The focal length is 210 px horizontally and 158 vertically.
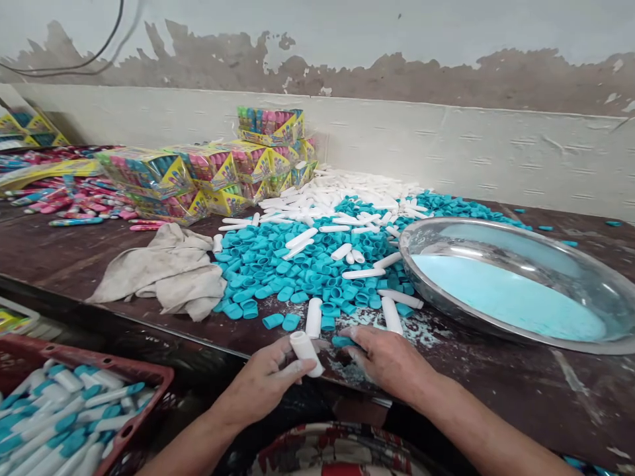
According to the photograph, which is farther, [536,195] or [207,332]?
[536,195]

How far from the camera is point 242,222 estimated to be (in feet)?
1.960

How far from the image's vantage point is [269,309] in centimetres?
36.8

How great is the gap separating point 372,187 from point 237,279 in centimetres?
65.0

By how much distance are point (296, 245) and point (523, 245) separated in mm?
505

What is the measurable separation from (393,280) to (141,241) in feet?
2.046

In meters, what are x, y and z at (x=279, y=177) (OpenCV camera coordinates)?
(-0.130, -0.278, 0.725)

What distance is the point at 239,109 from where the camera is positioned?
2.007 feet

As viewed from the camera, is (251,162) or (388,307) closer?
(388,307)

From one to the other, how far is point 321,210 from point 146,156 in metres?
0.437

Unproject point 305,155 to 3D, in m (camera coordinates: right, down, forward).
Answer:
(-0.045, -0.429, 0.814)

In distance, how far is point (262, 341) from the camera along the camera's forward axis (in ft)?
1.059

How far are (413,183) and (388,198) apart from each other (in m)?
0.278

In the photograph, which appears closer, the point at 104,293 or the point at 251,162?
the point at 104,293

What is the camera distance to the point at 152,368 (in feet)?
1.494

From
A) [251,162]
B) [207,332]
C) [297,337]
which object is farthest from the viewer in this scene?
[251,162]

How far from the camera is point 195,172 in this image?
1.783 ft

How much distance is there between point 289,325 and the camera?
0.335m

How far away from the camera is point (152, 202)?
1.840 feet

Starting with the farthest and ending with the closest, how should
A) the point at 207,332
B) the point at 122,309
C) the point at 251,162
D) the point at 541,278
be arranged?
the point at 251,162
the point at 541,278
the point at 122,309
the point at 207,332

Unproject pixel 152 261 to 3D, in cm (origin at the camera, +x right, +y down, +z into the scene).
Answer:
(-30.3, 5.8, 38.9)

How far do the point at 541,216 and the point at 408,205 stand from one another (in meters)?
0.562

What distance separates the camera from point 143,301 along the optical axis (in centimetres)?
37.9
